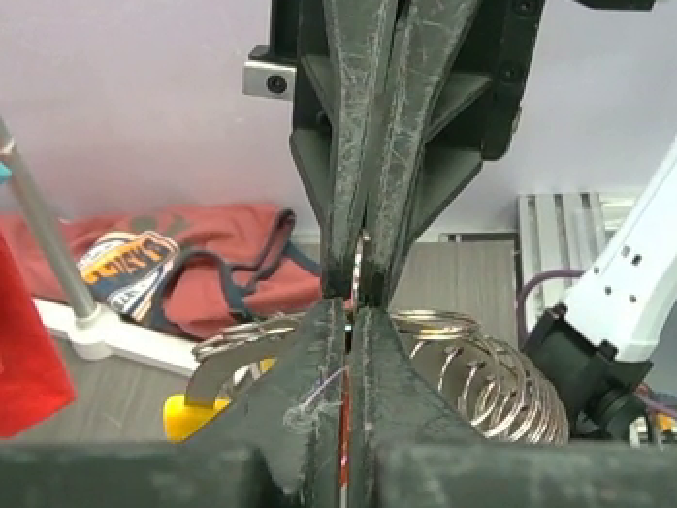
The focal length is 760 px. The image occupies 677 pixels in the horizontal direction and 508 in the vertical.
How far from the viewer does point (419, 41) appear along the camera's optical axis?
0.511 feet

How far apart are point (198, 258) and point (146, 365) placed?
12.1cm

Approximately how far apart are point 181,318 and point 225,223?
0.170 metres

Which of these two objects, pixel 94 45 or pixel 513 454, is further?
pixel 94 45

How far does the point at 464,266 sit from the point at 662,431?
0.261 metres

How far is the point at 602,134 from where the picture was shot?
80.0cm

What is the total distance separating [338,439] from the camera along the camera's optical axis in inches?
3.33

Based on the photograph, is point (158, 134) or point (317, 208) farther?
point (158, 134)

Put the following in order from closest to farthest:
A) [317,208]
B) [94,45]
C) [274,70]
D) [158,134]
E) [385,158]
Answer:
[385,158] < [317,208] < [274,70] < [94,45] < [158,134]

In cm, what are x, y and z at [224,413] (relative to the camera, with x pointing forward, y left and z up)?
(9.1, 1.4, -1.9)

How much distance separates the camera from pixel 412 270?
2.686 ft

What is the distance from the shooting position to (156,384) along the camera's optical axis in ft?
2.497

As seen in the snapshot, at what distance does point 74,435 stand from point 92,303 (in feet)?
0.431

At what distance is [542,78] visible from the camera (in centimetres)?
76.0

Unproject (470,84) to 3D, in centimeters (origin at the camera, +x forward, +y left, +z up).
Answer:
(18.8, -3.3, 4.2)

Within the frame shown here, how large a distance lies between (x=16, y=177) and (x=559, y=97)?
0.528m

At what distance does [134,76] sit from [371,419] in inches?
31.31

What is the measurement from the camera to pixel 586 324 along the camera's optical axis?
1.770 feet

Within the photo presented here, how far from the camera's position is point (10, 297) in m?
0.508

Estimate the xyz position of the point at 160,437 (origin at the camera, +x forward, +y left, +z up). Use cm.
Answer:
(71.6, 16.6, -17.1)

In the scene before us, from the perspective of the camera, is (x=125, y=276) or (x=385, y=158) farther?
(x=125, y=276)

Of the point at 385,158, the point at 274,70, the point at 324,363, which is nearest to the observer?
the point at 324,363

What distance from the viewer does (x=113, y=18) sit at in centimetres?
77.4
